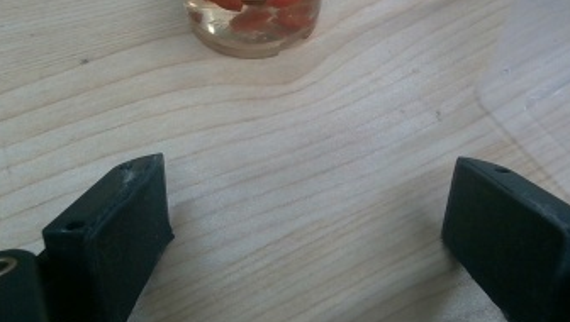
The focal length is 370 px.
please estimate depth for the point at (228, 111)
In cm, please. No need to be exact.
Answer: The camera is 12 centimetres from the point at (228, 111).
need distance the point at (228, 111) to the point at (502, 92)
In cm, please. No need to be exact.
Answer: ~9 centimetres
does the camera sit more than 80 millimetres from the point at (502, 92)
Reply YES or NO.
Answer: YES
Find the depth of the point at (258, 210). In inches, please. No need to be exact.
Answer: Close to 4 inches.
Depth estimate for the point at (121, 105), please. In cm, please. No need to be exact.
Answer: The point at (121, 105) sits about 12 centimetres away.
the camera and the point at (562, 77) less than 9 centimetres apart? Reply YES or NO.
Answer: NO
